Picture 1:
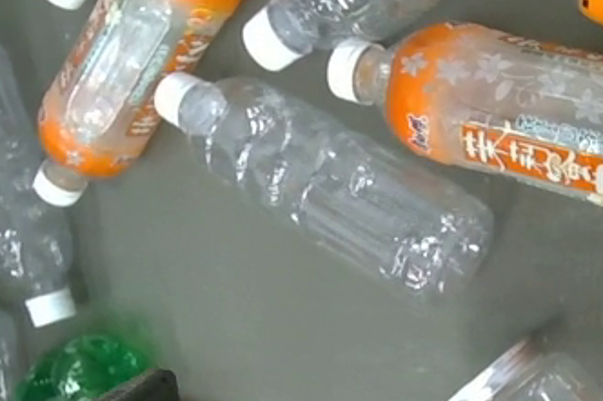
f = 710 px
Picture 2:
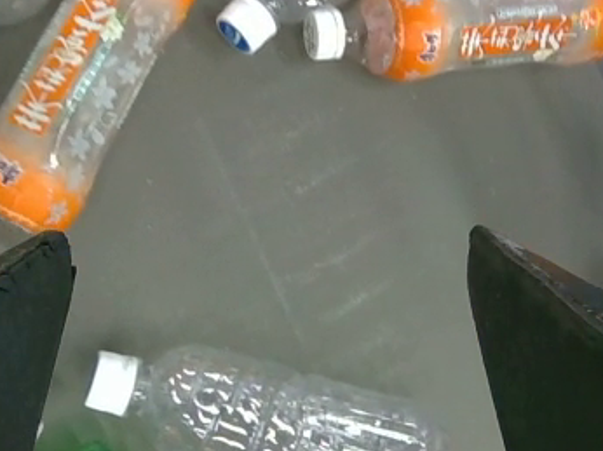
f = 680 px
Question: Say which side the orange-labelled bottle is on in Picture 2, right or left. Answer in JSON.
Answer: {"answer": "right"}

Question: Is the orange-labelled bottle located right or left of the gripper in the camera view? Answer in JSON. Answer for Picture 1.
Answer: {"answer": "left"}

